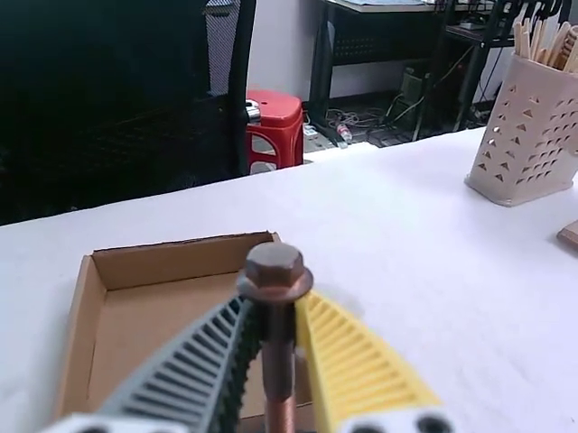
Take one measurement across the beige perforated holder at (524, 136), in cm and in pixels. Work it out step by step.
Physical size ~ 15.1 cm
Edge pixels: (510, 205), (561, 72)
Size in the image = sqrt((561 - 510)**2 + (205 - 72)**2) = 142 px
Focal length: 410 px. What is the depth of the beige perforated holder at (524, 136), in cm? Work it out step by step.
Depth = focal length * physical size / size in the image = 410 * 15.1 / 142 = 43.6 cm
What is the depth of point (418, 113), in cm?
228.1
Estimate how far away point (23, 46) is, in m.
0.60
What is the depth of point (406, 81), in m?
2.39
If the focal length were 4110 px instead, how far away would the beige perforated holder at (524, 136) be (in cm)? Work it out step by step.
Depth = focal length * physical size / size in the image = 4110 * 15.1 / 142 = 437.0 cm
